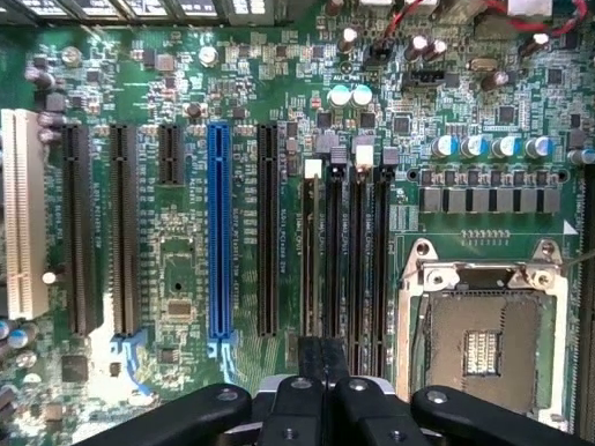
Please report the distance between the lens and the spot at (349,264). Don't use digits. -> Twenty centimetres.
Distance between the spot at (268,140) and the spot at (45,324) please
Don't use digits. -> Thirteen centimetres.
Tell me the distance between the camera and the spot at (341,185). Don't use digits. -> Twenty centimetres.
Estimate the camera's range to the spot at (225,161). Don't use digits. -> Nineteen centimetres.
